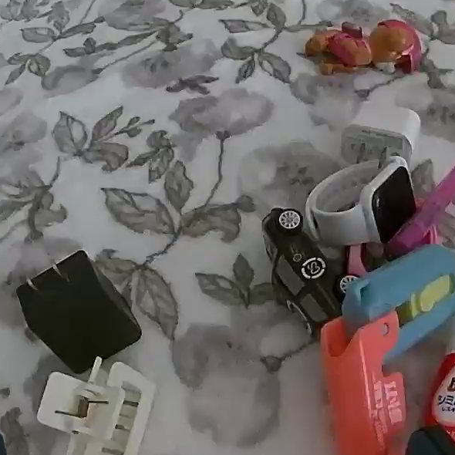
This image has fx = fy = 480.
Between the coral plastic clip at (352, 403) and the white plug adapter at (97, 407), which would max() with key set to pixel x return, the coral plastic clip at (352, 403) or the white plug adapter at (97, 407)?
(A) the coral plastic clip (B) the white plug adapter

A

To switch this shot from landscape to portrait, suppose you rotate it a quarter turn to the right, clockwise. Would the black charger at (78, 315) then sit below or above the coral plastic clip at (352, 403)?
(A) below (B) above

B

